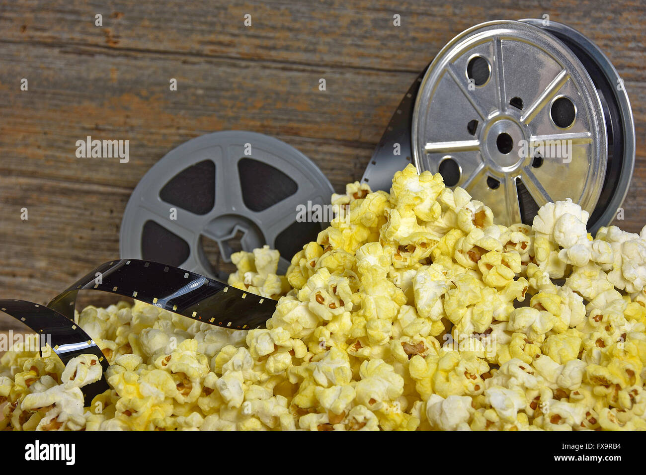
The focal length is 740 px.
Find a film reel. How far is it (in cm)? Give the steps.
Location: (514, 114)
Opposite edges: (397, 111), (633, 131)
Apparent size = √((633 - 397)² + (131 - 111)²) = 237 px
Real size ≈ 10.1 cm
Distance from the camera = focal length · real size / apparent size = 740 · 10.1 / 237 = 31.5 cm
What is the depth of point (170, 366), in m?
0.27
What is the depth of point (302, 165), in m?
0.38
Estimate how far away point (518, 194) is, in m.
0.33
